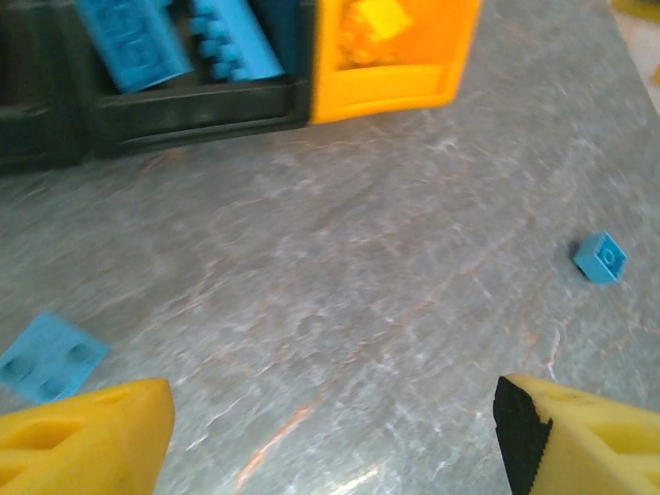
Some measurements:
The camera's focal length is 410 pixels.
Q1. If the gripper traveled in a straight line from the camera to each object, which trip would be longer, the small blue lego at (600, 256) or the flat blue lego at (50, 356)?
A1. the small blue lego

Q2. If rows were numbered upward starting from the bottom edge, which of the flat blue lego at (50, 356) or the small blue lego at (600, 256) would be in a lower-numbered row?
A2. the flat blue lego

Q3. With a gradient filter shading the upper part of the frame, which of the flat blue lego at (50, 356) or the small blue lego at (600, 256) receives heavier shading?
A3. the small blue lego

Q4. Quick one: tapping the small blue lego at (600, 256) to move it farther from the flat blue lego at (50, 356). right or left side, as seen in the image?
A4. left

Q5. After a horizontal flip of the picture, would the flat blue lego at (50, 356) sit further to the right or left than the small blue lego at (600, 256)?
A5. right

